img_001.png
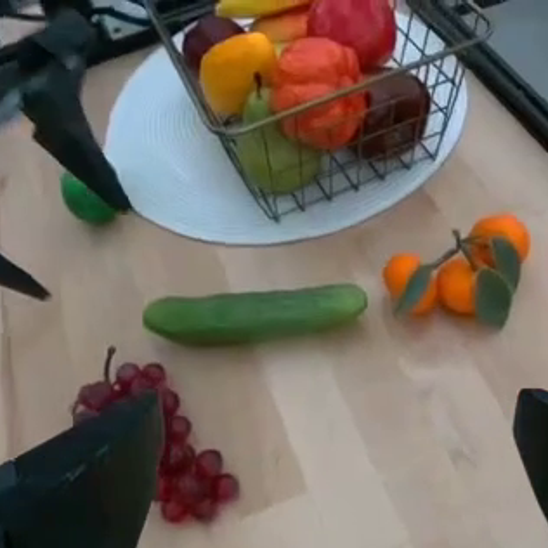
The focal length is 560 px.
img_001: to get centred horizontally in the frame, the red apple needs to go left.
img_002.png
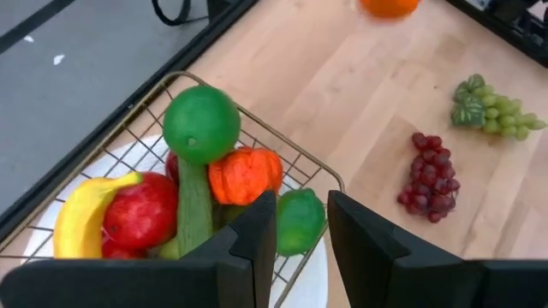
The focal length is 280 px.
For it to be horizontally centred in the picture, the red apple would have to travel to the right.
